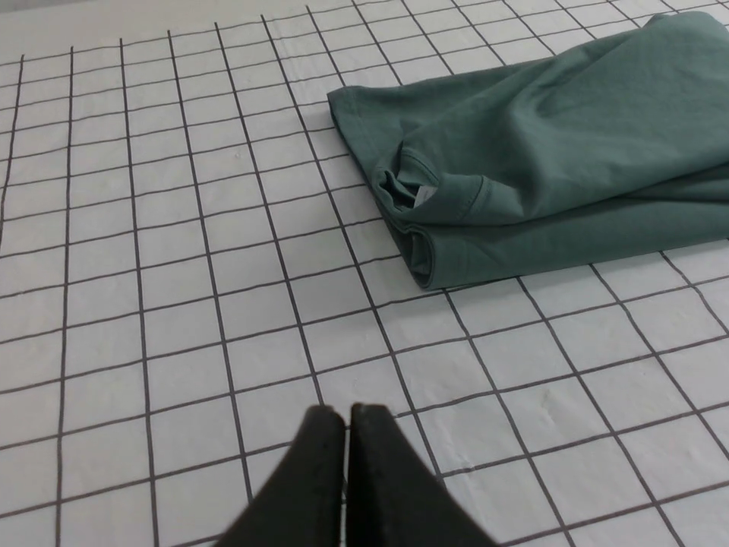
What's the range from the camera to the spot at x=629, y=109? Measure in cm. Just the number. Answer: 47.2
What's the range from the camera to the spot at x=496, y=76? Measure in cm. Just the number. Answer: 57.0
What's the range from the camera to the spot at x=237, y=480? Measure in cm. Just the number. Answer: 34.9
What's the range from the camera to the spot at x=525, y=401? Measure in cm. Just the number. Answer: 38.0
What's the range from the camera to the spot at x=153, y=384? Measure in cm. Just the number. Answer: 39.0
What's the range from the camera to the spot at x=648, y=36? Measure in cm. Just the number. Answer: 50.4
